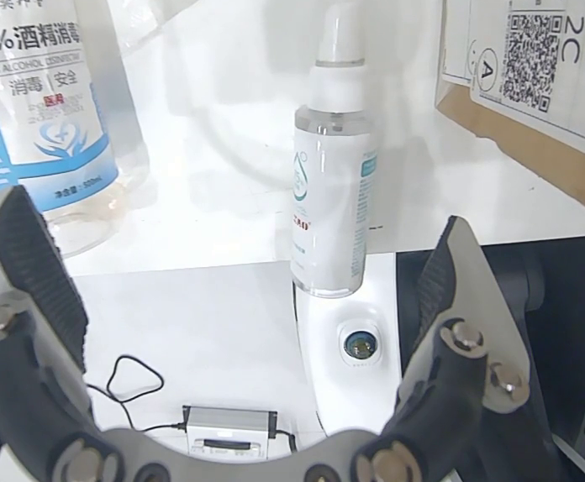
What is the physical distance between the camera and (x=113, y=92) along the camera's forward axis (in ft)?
0.625

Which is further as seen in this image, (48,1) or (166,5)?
(166,5)

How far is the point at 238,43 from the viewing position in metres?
0.182

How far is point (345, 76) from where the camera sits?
167mm

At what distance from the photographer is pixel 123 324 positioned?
1061mm

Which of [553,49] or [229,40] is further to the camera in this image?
[229,40]

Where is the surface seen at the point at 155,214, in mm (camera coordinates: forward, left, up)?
(230, 81, 15)

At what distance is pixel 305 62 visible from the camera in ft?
0.621

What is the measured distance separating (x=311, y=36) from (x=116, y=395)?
1279 millimetres

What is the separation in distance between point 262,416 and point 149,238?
44.35 inches

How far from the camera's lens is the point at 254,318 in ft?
3.510

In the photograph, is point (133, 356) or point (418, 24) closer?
point (418, 24)

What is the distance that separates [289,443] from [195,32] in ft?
4.271

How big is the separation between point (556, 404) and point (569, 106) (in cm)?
83.1

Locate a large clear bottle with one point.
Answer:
(2, 64)

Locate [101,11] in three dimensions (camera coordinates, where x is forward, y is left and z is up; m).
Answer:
(0.170, 0.090, 0.109)

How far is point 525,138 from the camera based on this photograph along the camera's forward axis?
130mm

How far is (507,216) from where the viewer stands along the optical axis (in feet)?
0.790

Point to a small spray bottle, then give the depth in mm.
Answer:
(331, 191), 186 mm
